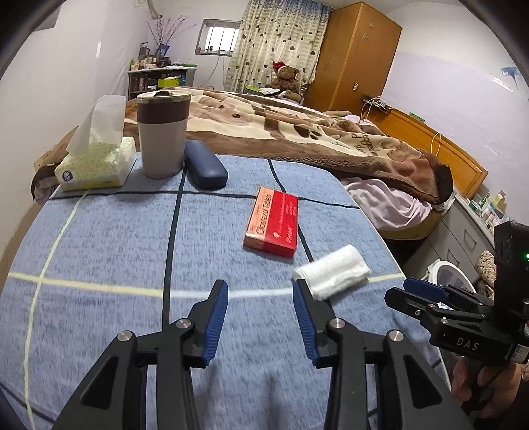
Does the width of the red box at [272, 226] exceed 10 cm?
No
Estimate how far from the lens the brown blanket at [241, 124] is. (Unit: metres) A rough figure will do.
0.74
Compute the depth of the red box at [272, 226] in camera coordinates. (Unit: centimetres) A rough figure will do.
24
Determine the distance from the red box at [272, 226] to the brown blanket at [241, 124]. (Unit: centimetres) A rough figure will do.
67
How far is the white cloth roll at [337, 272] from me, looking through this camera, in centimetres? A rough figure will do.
21
